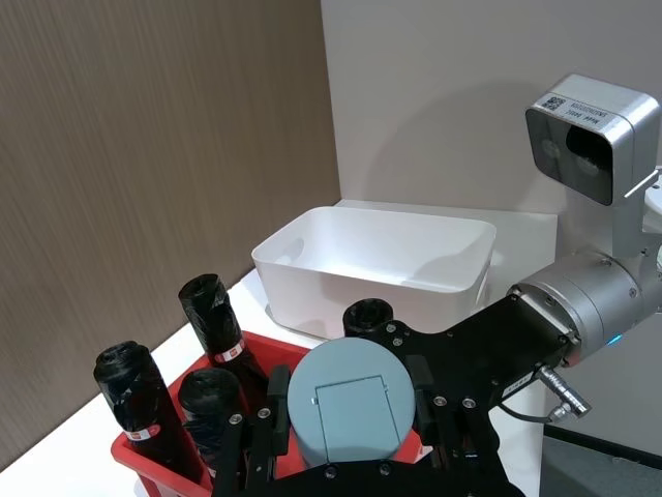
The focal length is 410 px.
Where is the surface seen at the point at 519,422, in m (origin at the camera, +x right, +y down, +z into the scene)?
(0.191, 0.184, 0.415)

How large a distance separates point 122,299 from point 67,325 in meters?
0.072

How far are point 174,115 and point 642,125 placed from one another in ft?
1.833

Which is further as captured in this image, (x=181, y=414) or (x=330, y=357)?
(x=181, y=414)

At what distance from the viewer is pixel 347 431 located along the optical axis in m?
0.154

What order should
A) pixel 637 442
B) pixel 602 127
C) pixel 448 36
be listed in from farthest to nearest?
1. pixel 637 442
2. pixel 448 36
3. pixel 602 127

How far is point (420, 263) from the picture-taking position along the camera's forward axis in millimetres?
659

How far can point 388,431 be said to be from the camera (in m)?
0.154

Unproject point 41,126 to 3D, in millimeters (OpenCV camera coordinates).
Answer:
(-306, -122, 424)

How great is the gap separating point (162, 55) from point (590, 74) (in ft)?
2.306

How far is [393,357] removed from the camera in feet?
0.564

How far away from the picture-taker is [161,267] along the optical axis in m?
0.581

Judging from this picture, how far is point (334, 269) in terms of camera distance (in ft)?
2.334

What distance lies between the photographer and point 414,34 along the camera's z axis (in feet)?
2.658

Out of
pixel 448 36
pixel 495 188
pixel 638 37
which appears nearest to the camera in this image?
pixel 638 37

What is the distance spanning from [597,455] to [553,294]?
115.9 centimetres

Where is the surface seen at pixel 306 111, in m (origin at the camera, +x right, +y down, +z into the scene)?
(-0.056, -0.280, 0.867)

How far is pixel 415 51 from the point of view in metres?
0.824

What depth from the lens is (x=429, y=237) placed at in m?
0.635

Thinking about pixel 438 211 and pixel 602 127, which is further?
pixel 438 211

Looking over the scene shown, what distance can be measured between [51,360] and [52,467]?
0.110 meters

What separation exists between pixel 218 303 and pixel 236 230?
346 mm

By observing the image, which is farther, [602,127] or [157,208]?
[157,208]
